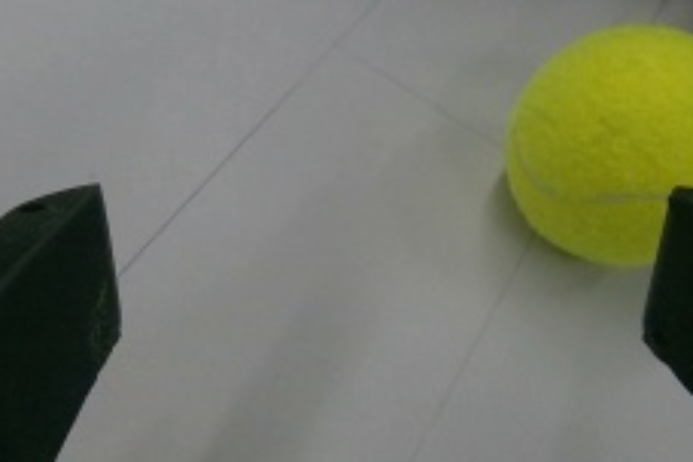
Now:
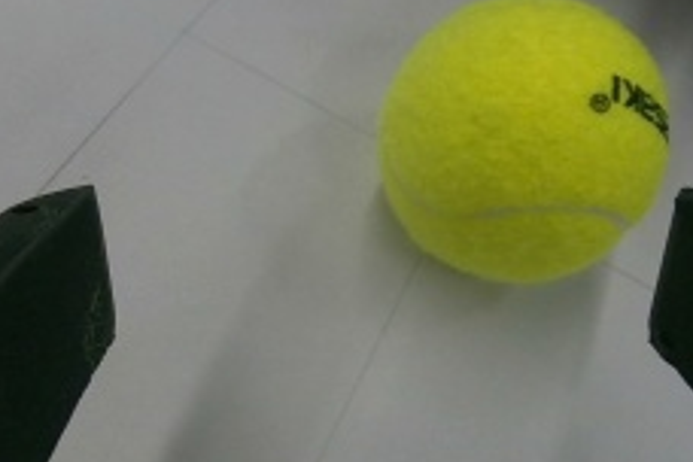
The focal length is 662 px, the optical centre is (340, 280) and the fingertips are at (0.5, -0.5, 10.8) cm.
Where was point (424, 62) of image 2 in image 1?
[557, 75]
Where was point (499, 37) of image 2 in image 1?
[626, 58]
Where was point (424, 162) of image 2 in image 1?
[555, 155]
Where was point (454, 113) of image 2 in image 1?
[585, 116]
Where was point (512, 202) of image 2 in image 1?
[629, 189]
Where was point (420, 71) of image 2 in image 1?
[554, 82]
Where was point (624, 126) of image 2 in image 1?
out of view
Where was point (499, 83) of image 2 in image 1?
[625, 93]
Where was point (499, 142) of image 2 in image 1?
[622, 140]
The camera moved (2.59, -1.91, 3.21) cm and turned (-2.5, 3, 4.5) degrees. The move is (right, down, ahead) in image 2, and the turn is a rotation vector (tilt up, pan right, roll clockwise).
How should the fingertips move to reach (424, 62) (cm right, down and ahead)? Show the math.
Same point in image 1: (557, 75)
Lens distortion: small
Corrected for the turn = (557, 75) rotated by (2.5, -3, -4.5) degrees = (504, 31)
Parallax in x = 504 − 424 = 80 px
Pixels from centre = 504 − 340 = 164 px
Depth = (focal length × move right − pixels from centre × move ahead) ÷ parallax = (662 × 2.59 − 164 × 3.21) ÷ 80 = (1714.58 − 526.44) ÷ 80 = 1188.14 ÷ 80 = 14.9 cm
Right of the camera = (x − centre x) × depth ÷ focal length = (424 − 340) × 14.9 ÷ 662 = 1.9 cm
Down from the camera = (y − centre y) × depth ÷ focal length = (62 − 280) × 14.9 ÷ 662 = -4.9 cm
From the fingertips = (right, down, depth) − fingertips = (1.9, -4.9, 14.9) − (0.5, -0.5, 10.8) = (1.4, -4.4, 4.1) cm
Between the fingers? no
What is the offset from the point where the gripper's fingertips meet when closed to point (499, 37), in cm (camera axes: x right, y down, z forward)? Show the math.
Same point in image 1: (626, 58)
Lens distortion: small
Corrected for the turn = (626, 58) rotated by (2.5, -3, -4.5) degrees = (571, 10)
Parallax in x = 571 − 499 = 72 px
Pixels from centre = 571 − 340 = 231 px
Depth = (focal length × move right − pixels from centre × move ahead) ÷ parallax = (662 × 2.59 − 231 × 3.21) ÷ 72 = (1714.58 − 741.51) ÷ 72 = 973.07 ÷ 72 = 13.5 cm
Right of the camera = (x − centre x) × depth ÷ focal length = (499 − 340) × 13.5 ÷ 662 = 3.2 cm
Down from the camera = (y − centre y) × depth ÷ focal length = (37 − 280) × 13.5 ÷ 662 = -5.0 cm
From the fingertips = (right, down, depth) − fingertips = (3.2, -5.0, 13.5) − (0.5, -0.5, 10.8) = (2.7, -4.5, 2.7) cm
Between the fingers? no
